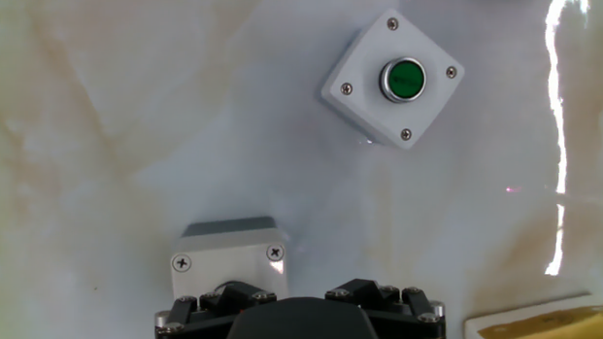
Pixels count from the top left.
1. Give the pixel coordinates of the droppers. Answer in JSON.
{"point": null}
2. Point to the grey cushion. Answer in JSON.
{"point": null}
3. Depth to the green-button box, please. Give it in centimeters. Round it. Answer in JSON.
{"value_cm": 29}
